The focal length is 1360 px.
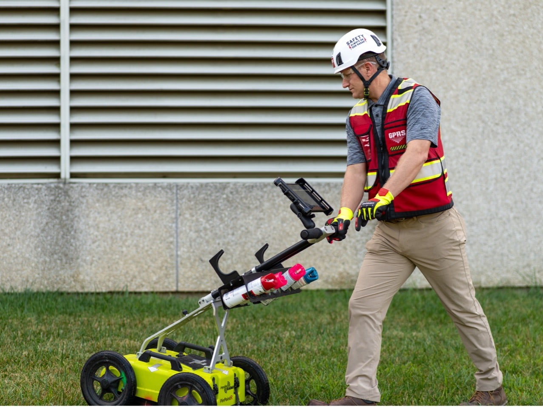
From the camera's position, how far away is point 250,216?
543 inches

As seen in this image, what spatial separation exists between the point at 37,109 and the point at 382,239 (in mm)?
6740

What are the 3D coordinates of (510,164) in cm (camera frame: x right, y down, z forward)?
(251, -41, 1427)

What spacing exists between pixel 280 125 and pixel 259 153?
1.40 feet

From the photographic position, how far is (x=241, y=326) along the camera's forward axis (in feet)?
37.2

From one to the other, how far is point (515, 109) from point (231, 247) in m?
3.33

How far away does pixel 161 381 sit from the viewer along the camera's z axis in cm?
701

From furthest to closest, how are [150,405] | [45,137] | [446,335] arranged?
[45,137] > [446,335] > [150,405]

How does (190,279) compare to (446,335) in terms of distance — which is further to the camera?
(190,279)

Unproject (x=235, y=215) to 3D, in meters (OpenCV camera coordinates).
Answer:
(-0.37, 0.12, 13.77)

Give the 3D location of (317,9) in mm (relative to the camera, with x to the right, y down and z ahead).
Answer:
(470, -2006, 13993)

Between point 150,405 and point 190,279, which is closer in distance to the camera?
point 150,405

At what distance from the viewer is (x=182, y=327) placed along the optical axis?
37.3 feet

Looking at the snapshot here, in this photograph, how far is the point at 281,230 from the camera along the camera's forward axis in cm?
1385

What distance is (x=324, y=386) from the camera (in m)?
8.30

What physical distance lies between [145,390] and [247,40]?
7.22 meters

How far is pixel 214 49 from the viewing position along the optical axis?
13.9m

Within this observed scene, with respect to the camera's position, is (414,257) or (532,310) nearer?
(414,257)

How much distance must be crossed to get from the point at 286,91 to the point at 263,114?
0.34m

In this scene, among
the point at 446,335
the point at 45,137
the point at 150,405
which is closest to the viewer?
the point at 150,405

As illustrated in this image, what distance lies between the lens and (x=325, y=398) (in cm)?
802

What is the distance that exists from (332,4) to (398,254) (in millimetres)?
6796

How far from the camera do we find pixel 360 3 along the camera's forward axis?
14.1 m
